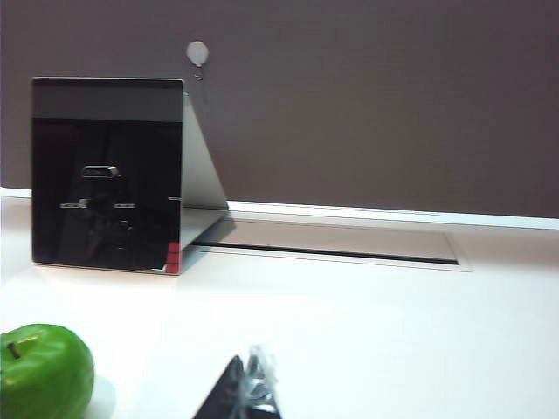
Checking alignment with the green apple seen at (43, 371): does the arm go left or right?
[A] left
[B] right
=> A
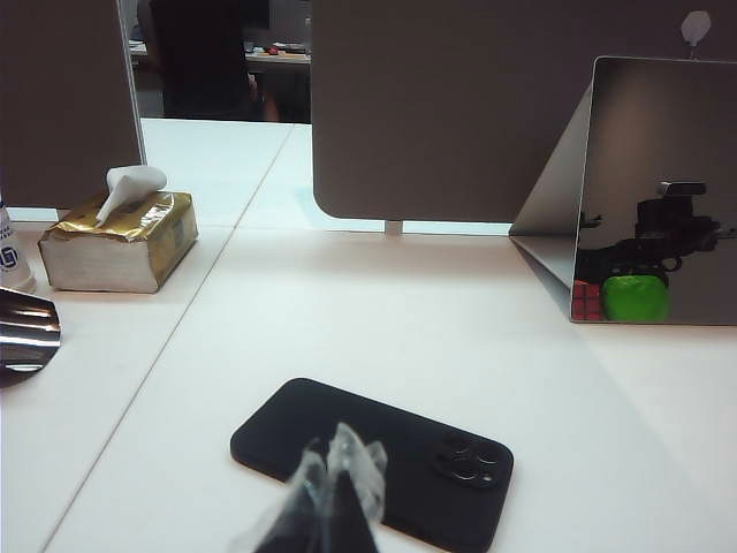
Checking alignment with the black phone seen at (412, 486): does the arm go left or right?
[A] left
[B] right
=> B
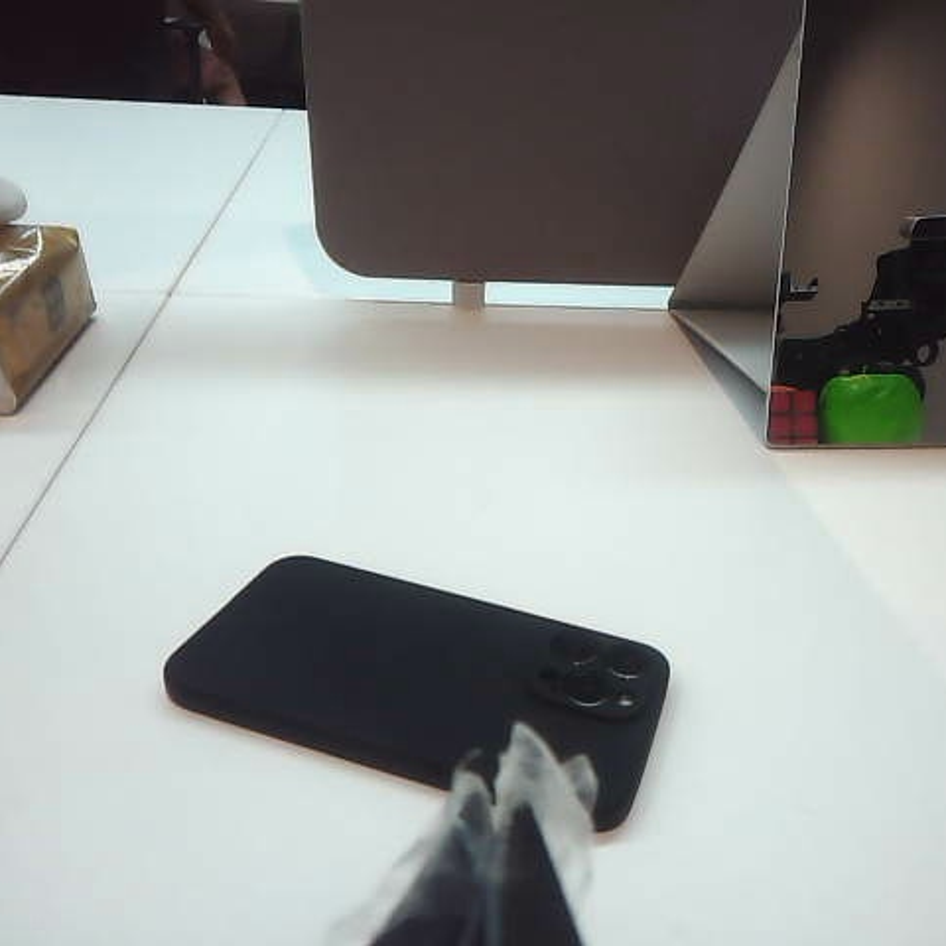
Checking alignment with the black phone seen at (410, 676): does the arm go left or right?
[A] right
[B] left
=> B
